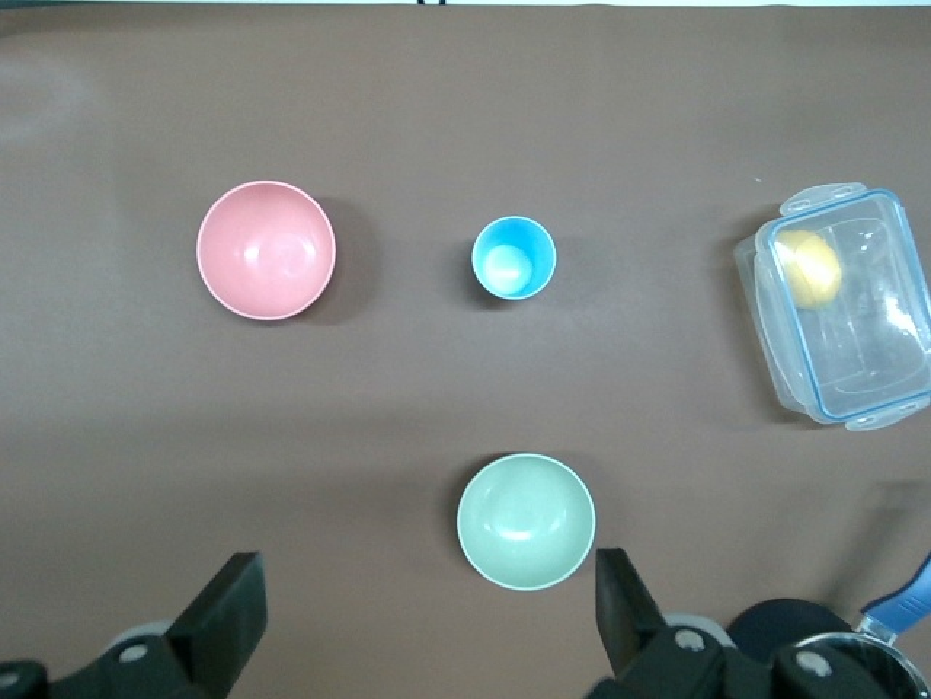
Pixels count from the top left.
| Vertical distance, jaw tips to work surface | 43.4 centimetres |
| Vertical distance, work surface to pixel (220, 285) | 3.7 centimetres |
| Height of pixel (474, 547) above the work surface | 3.4 centimetres |
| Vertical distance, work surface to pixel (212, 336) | 0.0 centimetres |
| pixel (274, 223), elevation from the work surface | 1.8 centimetres |
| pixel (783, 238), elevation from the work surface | 4.7 centimetres |
